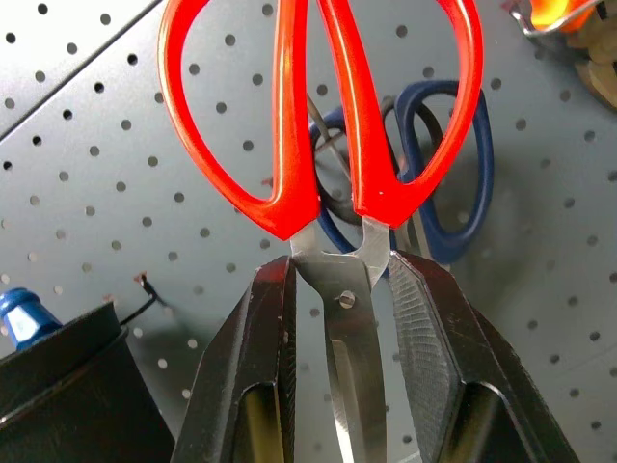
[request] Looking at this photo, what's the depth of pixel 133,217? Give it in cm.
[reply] about 24.8 cm
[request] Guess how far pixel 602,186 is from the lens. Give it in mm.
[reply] about 213 mm
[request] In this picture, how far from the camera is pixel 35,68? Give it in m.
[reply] about 0.242 m
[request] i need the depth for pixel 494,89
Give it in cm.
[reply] about 21.1 cm
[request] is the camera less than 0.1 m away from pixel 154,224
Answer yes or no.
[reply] no
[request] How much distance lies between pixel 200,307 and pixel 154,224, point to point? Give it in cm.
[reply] about 6.2 cm
